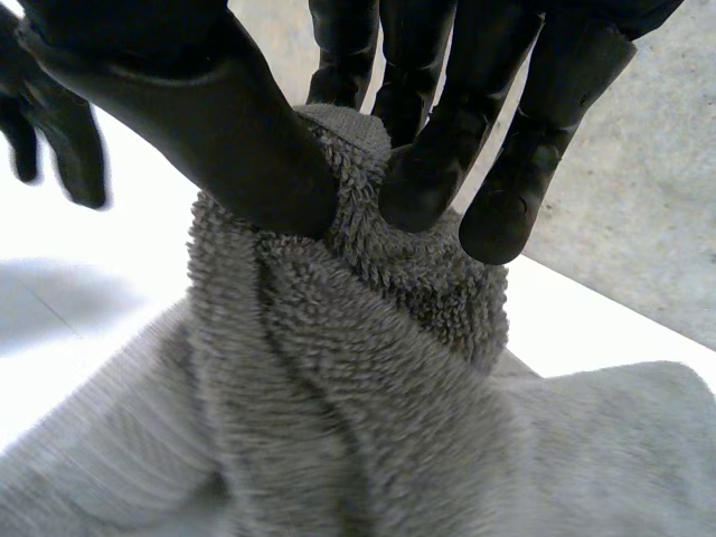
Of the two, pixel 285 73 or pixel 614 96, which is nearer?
pixel 614 96

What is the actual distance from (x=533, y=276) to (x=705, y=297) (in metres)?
0.206

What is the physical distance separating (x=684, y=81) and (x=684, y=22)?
6.2 cm

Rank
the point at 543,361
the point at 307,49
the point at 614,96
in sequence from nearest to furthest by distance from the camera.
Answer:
1. the point at 543,361
2. the point at 614,96
3. the point at 307,49

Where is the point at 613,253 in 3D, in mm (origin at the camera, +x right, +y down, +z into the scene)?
(346, -15, 584)

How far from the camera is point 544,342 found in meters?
0.472

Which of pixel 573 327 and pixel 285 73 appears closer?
pixel 573 327

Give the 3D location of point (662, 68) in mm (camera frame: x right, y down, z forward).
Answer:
(361, -229, 510)

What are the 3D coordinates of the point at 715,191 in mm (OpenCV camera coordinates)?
(426, -86, 515)

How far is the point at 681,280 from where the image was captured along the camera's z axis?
553 mm

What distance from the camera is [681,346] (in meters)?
0.538

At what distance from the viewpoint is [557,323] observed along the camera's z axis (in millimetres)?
508

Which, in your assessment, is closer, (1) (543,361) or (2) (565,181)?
(1) (543,361)

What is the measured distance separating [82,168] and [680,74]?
24.06 inches

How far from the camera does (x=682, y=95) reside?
1.664 ft

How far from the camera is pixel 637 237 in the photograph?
0.566 m

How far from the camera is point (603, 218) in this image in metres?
0.580

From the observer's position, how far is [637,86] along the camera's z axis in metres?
0.526

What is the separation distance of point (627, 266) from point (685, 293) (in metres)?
0.073

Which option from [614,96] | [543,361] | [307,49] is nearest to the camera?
[543,361]

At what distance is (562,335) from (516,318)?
54mm

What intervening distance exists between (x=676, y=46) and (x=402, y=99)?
538mm

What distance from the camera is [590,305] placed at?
0.564 m
